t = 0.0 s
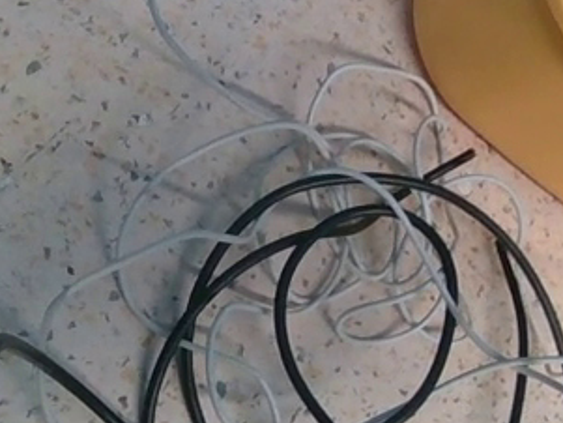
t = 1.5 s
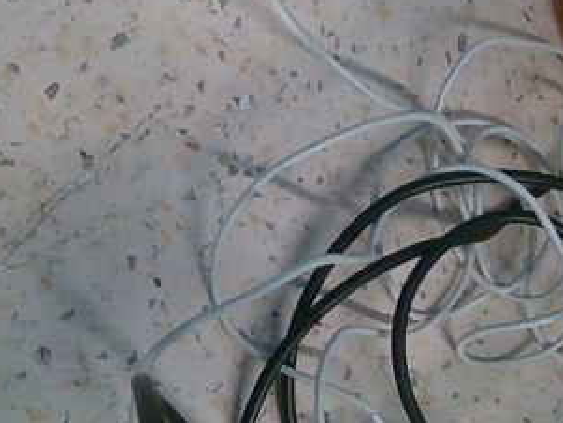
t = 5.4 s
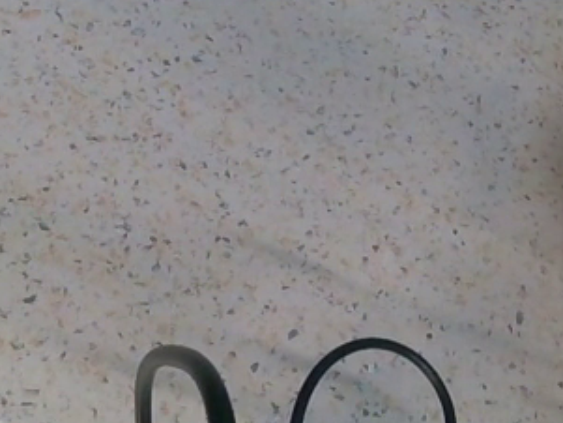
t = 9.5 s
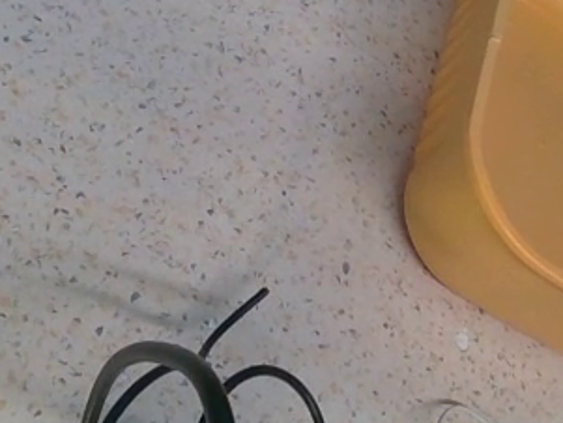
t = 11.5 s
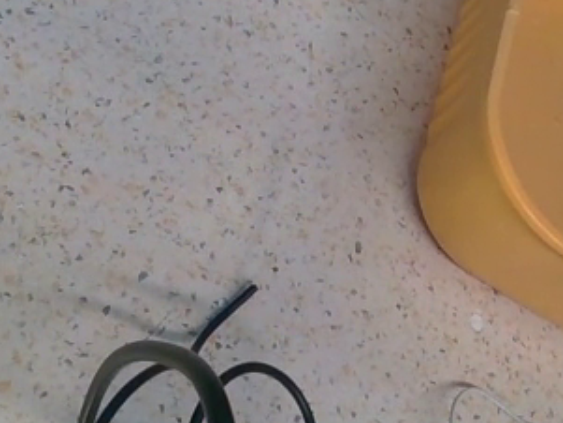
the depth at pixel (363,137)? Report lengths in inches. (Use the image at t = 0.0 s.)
about 9.2 inches
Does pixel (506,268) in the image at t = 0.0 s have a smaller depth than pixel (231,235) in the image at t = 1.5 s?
no
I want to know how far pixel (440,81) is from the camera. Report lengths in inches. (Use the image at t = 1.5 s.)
about 7.7 inches
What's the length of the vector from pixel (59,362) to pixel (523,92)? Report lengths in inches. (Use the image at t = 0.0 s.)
about 6.1 inches
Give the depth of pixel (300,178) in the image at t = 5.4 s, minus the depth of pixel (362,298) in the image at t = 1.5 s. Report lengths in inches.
4.1 inches
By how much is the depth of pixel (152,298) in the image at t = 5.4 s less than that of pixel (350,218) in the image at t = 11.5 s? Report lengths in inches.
2.5 inches
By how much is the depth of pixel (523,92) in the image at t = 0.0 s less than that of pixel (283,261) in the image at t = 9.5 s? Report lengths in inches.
3.0 inches
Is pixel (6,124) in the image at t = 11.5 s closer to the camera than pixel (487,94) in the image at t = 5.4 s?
yes
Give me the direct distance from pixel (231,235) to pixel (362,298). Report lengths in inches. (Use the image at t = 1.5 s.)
about 1.5 inches
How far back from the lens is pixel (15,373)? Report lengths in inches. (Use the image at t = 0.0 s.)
about 6.5 inches
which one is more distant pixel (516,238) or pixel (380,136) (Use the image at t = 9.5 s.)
pixel (380,136)
